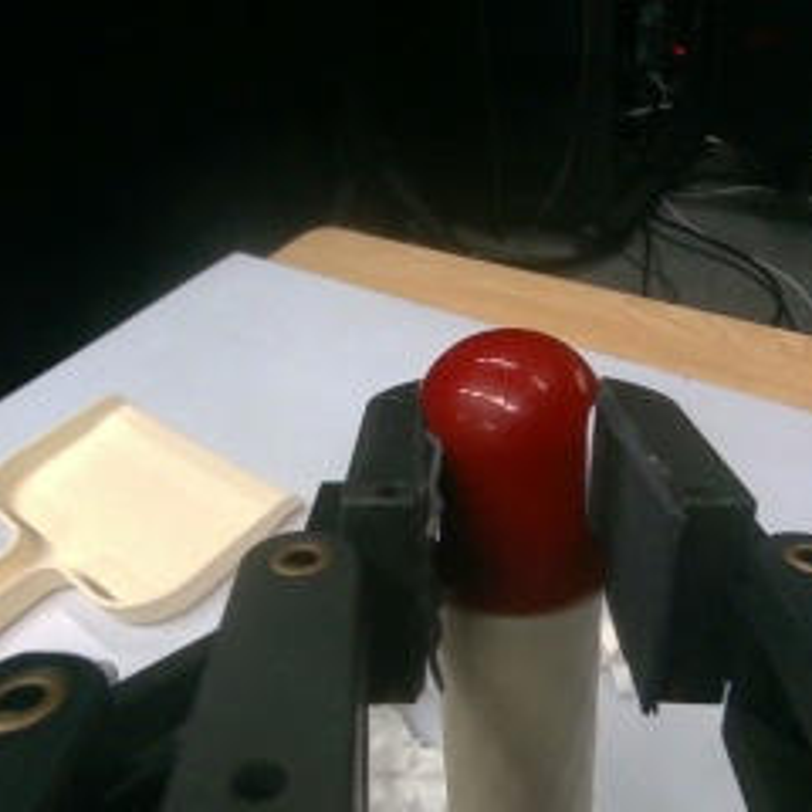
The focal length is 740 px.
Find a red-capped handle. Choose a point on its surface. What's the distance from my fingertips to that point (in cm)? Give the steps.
Where the fingertips would meet: at (500, 448), depth ≈ 11.2 cm
Red-capped handle: at (509, 384), depth ≈ 9.3 cm
Ahead = object depth − fingertip depth = 9.3 − 11.2 = -1.9 cm
Right of the fingertips ≈ 0.0 cm
Down from the fingertips ≈ -0.9 cm
Straight-line distance = √(ahead² + right² + down²) = √((-1.9)² + 0.0² + (-0.9)²) = 2.1 cm
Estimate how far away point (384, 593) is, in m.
0.077
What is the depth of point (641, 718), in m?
0.276
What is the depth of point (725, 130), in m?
1.927
